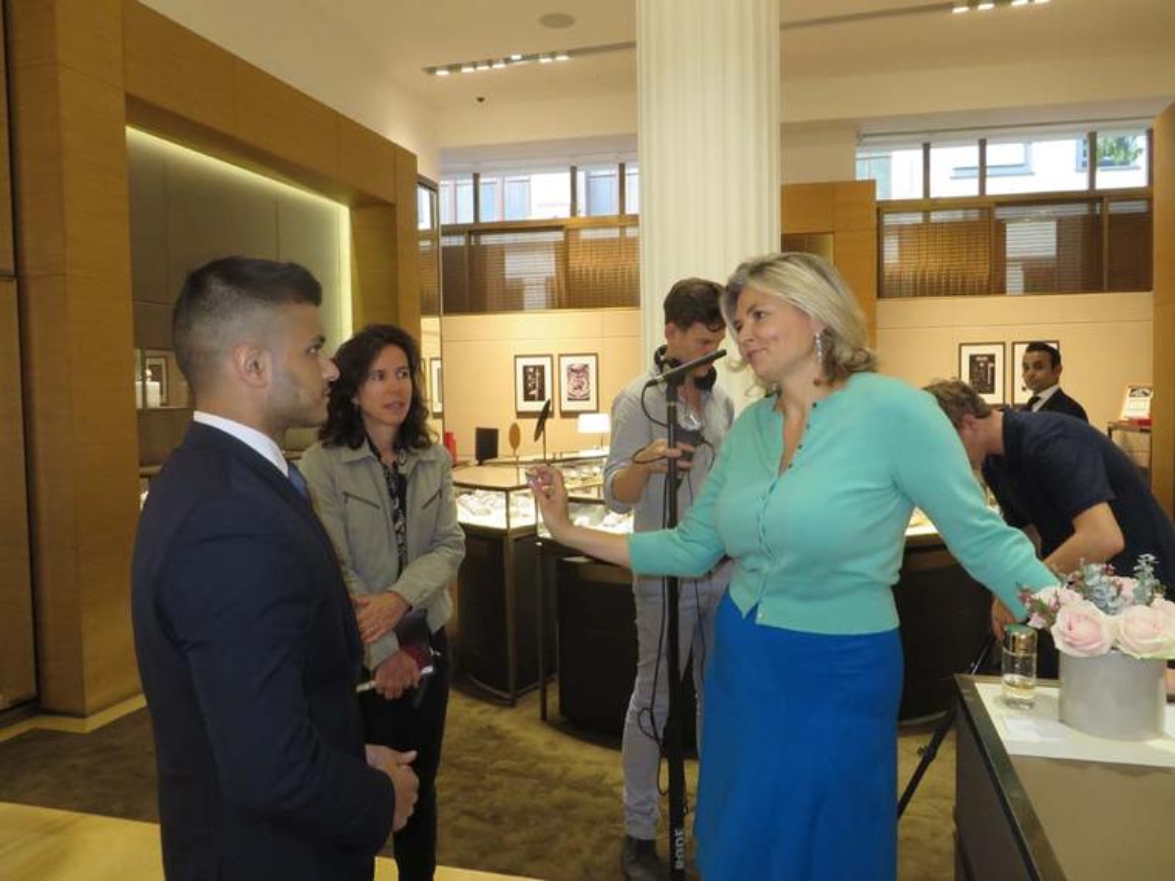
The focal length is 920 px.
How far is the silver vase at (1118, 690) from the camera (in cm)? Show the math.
Endpoints: (1059, 695), (1165, 695)
True size ≈ 18.2 cm
Size in pixels = 1165 − 1059 = 106 px
Depth = focal length × true size / size in pixels = 920 × 18.2 / 106 = 158.0 cm
